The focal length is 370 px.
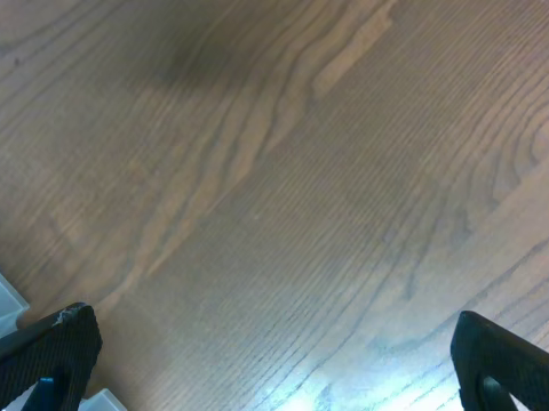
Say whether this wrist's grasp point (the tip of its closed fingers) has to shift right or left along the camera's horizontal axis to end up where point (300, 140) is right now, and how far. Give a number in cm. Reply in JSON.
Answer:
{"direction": "right", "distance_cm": 2.4}

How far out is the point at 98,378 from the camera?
0.332m

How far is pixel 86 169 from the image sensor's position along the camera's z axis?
1.122 ft

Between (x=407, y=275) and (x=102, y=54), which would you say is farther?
(x=102, y=54)

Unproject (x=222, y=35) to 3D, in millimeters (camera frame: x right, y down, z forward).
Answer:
(-48, -158, 343)

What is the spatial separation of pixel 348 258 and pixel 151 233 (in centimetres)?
17.8

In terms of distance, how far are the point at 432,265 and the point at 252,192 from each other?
171 millimetres

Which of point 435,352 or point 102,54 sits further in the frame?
point 102,54

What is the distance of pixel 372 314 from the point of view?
32.4 centimetres

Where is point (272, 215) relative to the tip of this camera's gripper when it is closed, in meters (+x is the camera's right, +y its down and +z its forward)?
(0.000, -0.026, 0.237)

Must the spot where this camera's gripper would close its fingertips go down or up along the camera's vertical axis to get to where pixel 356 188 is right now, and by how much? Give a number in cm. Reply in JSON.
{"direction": "up", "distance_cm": 4.9}

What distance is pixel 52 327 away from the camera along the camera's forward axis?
0.080 m

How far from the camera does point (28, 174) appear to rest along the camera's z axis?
0.344 meters

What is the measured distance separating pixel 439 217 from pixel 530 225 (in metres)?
0.078

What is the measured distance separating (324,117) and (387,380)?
23.8cm

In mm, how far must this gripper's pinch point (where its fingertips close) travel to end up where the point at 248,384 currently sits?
263

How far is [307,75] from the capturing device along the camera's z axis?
1.107ft

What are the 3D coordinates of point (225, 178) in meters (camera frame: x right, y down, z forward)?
(-0.044, -0.024, 0.336)

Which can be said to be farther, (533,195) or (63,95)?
(63,95)

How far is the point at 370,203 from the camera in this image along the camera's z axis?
1.080 ft

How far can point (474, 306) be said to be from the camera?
32.1 cm

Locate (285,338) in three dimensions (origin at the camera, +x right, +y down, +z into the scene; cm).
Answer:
(1.0, 11.7, 32.7)

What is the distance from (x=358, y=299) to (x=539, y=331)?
0.156 meters

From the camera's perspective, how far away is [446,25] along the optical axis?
13.15 inches

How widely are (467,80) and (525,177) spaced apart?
100 millimetres
